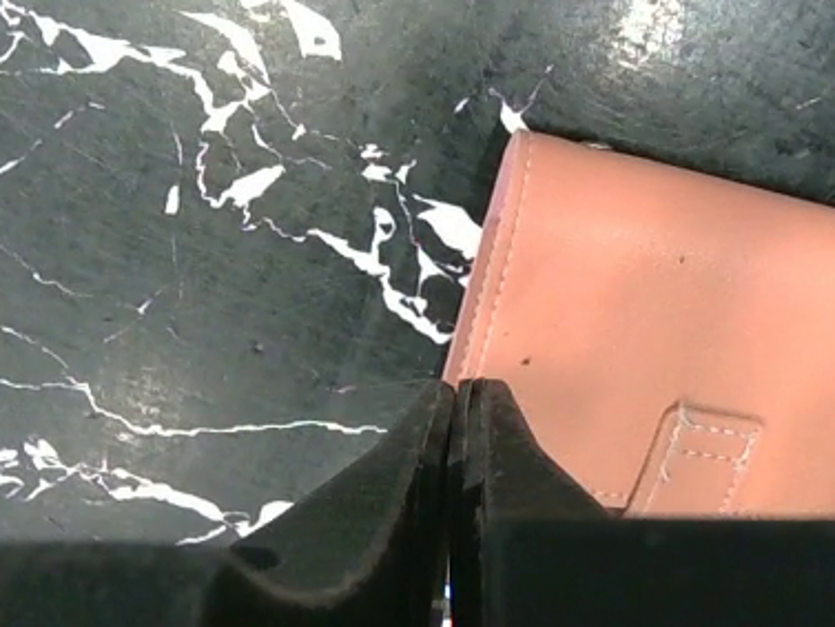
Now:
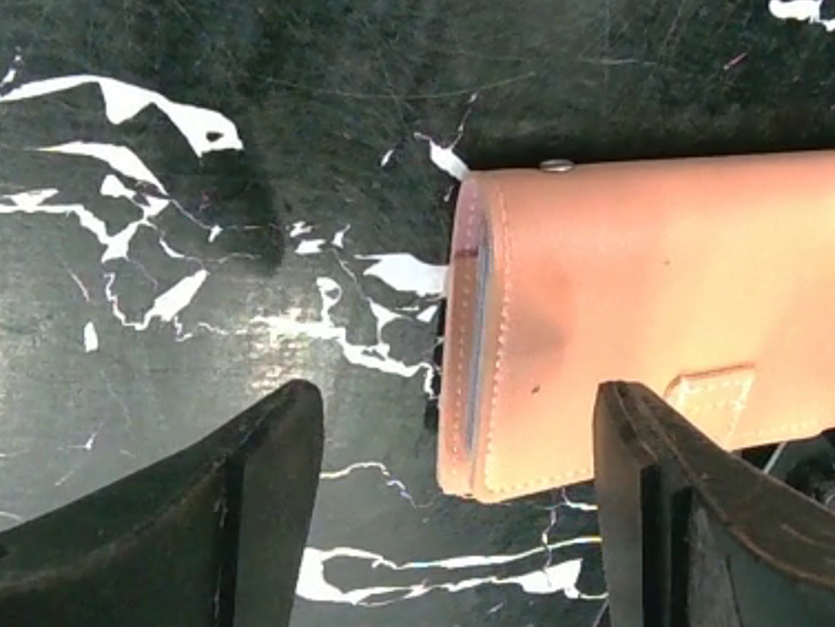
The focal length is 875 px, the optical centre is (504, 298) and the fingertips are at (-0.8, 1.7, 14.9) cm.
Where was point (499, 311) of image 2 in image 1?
[501, 266]
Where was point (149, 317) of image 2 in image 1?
[225, 197]
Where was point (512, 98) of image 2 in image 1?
[584, 79]
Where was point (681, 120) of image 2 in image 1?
[746, 149]
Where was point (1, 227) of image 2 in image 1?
[133, 73]
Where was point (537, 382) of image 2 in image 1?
[527, 354]
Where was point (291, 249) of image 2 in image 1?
[359, 169]
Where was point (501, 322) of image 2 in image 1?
[502, 278]
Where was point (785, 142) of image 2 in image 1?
out of view
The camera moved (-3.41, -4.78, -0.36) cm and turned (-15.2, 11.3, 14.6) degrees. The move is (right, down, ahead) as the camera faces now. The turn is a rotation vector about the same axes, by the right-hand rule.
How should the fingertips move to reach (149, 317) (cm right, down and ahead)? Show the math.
Match in image 1: (225, 197)
Lens distortion: small
Without the rotation = (225, 197) rotated by (15.2, -11.3, -14.6) degrees = (-57, 41)
Shift in y = 41 - 317 = -276 px
Pixels from centre = 41 - 298 = -257 px
Depth = (focal length × move down - pixels from centre × move ahead) / shift = (875 × (-4.78) - (-257) × (-0.36)) / (-276) = (-4182.5 - 92.52) / (-276) = -4275.02 / (-276) = 15.5 cm
Right of the camera = (x - centre x) × depth / focal length = (149 - 504) × 15.5 / 875 = -6.3 cm
Down from the camera = (y - centre y) × depth / focal length = (317 - 298) × 15.5 / 875 = 0.3 cm
Offset = (right, down, depth) - fingertips = (-6.3, 0.3, 15.5) - (-0.8, 1.7, 14.9) = (-5.5, -1.4, 0.6) cm
Between the fingers? no
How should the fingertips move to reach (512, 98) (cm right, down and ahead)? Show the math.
Match in image 1: (584, 79)
Lens distortion: small
Without the rotation = (584, 79) rotated by (15.2, -11.3, -14.6) degrees = (314, -185)
Shift in y = -185 - 98 = -283 px
Pixels from centre = -185 - 298 = -483 px
Depth = (focal length × move down - pixels from centre × move ahead) / shift = (875 × (-4.78) - (-483) × (-0.36)) / (-283) = (-4182.5 - 173.88) / (-283) = -4356.38 / (-283) = 15.4 cm
Right of the camera = (x - centre x) × depth / focal length = (512 - 504) × 15.4 / 875 = 0.1 cm
Down from the camera = (y - centre y) × depth / focal length = (98 - 298) × 15.4 / 875 = -3.5 cm
Offset = (right, down, depth) - fingertips = (0.1, -3.5, 15.4) - (-0.8, 1.7, 14.9) = (0.9, -5.2, 0.5) cm
Between the fingers? no
